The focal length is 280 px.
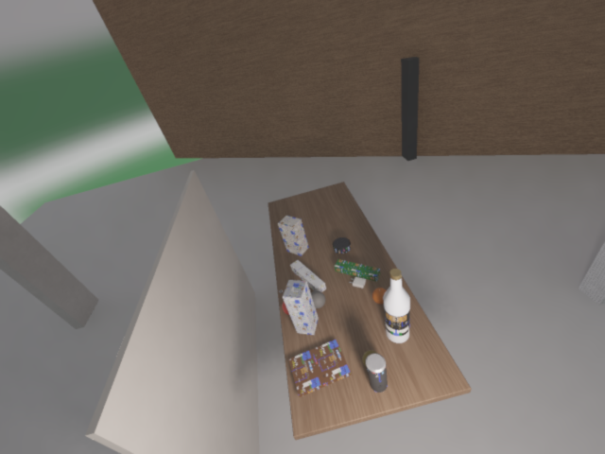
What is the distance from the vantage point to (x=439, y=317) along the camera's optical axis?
5.912 ft

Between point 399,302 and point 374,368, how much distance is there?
192mm

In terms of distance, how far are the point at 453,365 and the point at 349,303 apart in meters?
0.387

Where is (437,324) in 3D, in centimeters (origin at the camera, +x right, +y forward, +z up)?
(84.7, 176.6, -61.6)

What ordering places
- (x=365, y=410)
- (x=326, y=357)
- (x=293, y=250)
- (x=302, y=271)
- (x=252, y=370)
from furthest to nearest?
(x=252, y=370)
(x=293, y=250)
(x=302, y=271)
(x=326, y=357)
(x=365, y=410)

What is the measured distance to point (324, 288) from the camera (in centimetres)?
116.1

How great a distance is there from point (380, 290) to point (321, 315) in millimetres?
240

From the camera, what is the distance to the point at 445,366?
0.841 meters

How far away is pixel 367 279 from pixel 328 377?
426mm

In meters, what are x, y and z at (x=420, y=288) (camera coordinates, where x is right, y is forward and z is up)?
(0.838, 1.998, -0.441)

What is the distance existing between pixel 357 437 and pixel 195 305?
104.8cm

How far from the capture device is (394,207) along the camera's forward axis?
9.167 feet

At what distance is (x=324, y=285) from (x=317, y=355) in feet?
0.950

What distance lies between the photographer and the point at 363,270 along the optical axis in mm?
1156

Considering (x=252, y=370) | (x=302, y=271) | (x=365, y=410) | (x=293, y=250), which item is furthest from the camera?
(x=252, y=370)

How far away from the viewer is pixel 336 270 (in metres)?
1.226

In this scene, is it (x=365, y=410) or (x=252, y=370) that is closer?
(x=365, y=410)

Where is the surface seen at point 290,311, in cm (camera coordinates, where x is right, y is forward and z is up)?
(-4.0, 95.6, -28.8)

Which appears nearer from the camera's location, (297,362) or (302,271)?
(297,362)

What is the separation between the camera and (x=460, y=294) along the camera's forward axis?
189.3cm

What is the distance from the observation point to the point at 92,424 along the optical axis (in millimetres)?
596

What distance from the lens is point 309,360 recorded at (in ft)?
3.045

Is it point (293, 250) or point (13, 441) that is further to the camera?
point (13, 441)
